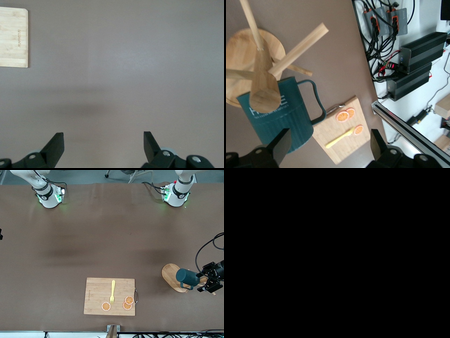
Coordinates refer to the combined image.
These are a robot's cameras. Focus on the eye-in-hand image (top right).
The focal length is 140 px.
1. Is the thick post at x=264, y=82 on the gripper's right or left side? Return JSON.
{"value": "left"}
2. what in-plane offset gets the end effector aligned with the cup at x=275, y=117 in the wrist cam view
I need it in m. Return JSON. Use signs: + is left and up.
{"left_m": 0.072, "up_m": 0.020}
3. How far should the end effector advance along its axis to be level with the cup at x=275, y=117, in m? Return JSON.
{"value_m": 0.011}
